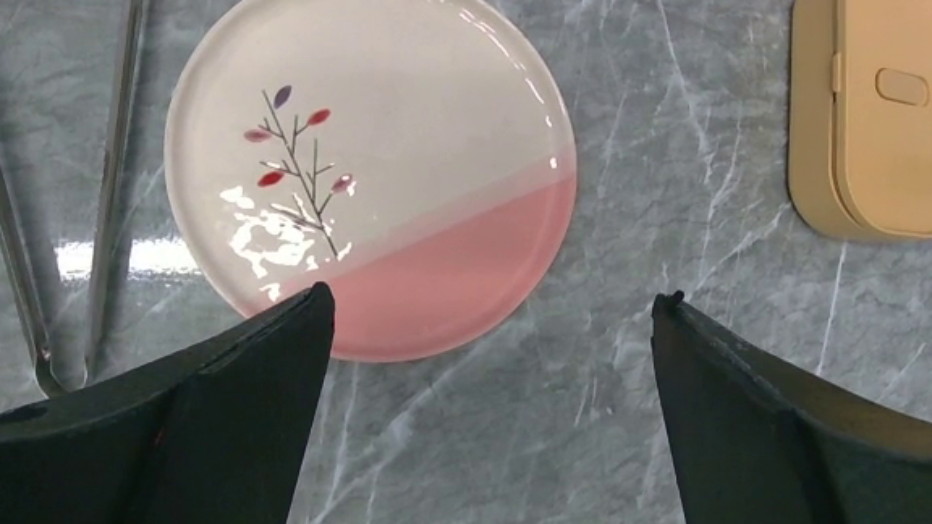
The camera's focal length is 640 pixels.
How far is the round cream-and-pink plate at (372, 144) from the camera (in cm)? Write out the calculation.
Actual span ≈ 21.0 cm
Edges: (184, 74), (559, 245)
Span in pixels = √((559 − 184)² + (245 − 74)²) = 412 px
Distance from the camera = focal length × actual span ÷ span in pixels = 640 × 21.0 ÷ 412 = 32.6 cm
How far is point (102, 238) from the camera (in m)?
0.297
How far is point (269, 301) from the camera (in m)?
0.311
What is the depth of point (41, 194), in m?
0.293
